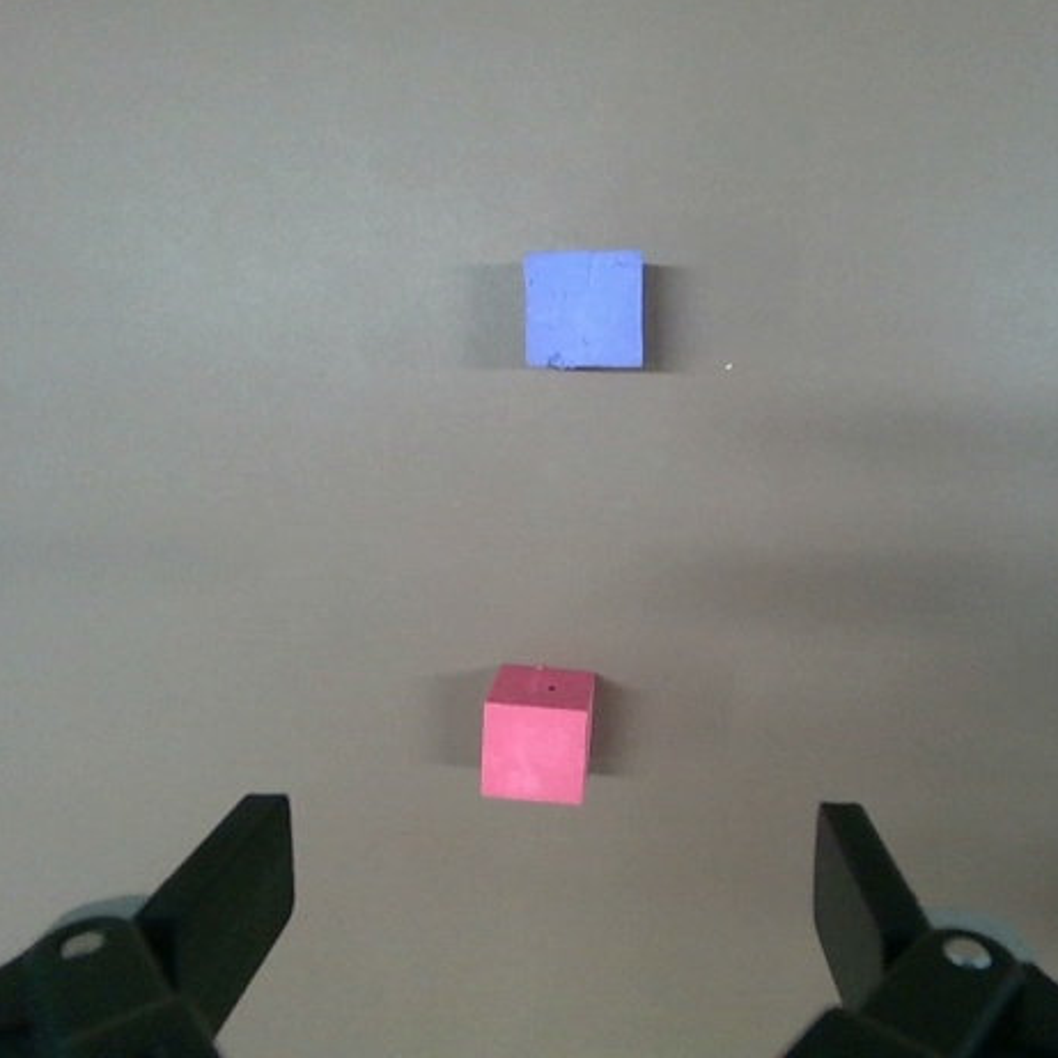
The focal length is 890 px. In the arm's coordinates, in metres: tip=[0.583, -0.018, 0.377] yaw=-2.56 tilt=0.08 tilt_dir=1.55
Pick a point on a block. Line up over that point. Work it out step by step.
Block: pixel (586, 294)
Where the gripper would land: (621, 524)
Gap right in the picture ≈ -0.013 m
Gap up in the picture ≈ 0.131 m
Picture right, in the arm's axes = (cos(yaw), sin(yaw)) = (cos(-2.56), sin(-2.56)) = (-0.836, -0.549)
Picture up, in the arm's axes = (-sin(yaw), cos(yaw)) = (0.549, -0.836)
Move = gap right × picture right + gap up × picture up = -0.013 × (-0.836, -0.549) + 0.131 × (0.549, -0.836) = (0.083, -0.102) m
Goal = tip + move = (0.583, -0.018) + (0.083, -0.102) = (0.666, -0.120) m
Length of the move = √(0.083² + (-0.102)²) = 0.132 m
Already lined up (within 0.02 m)? 0.132 ≥ 0.02, so no
